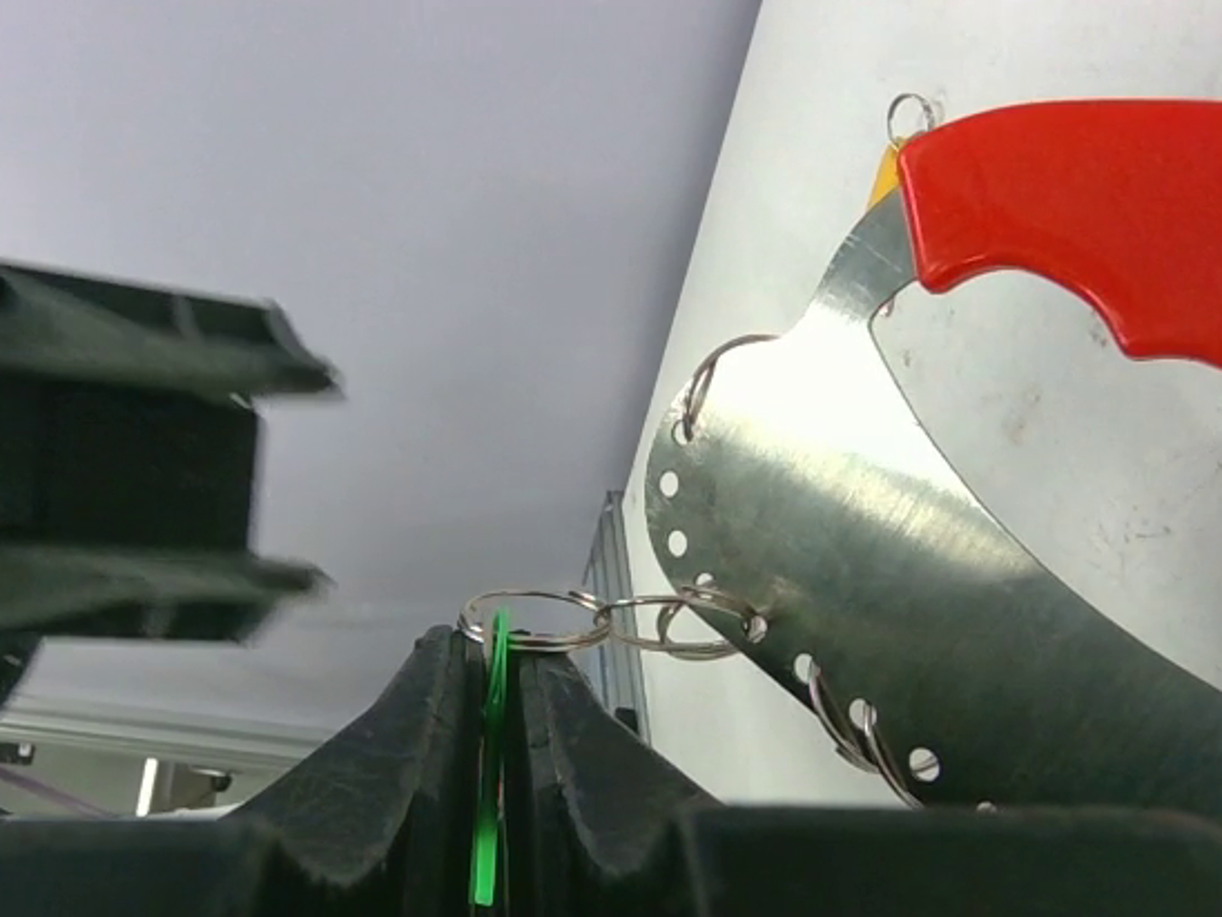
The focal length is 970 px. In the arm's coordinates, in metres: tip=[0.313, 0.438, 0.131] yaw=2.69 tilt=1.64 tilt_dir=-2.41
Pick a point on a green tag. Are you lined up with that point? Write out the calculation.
Green tag: at (496, 670)
Going straight down, the gripper lands at: (1183, 741)
Error right in the picture ≈ 0.010 m (as if seen from straight overhead; perspective puts the point's pixel left of the landing spot)
Error up in the picture ≈ -0.021 m (as if seen from straight overhead; perspective puts the point's pixel above the landing spot)
Picture right, in the arm's axes = (cos(yaw), sin(yaw)) = (cos(2.69), sin(2.69)) = (-0.900, 0.436)
Picture up, in the arm's axes = (-sin(yaw), cos(yaw)) = (-0.436, -0.900)
Move = error right * picture right + error up * picture up = 0.010 * (-0.900, 0.436) + (-0.021) * (-0.436, -0.900) = (0.000, 0.023) m
Target = tip + move = (0.313, 0.438) + (0.000, 0.023) = (0.313, 0.461) m
Distance to move = sqrt(0.000^2 + 0.023^2) = 0.023 m
Lined up (within 0.02 m)? 0.023 >= 0.02, so no
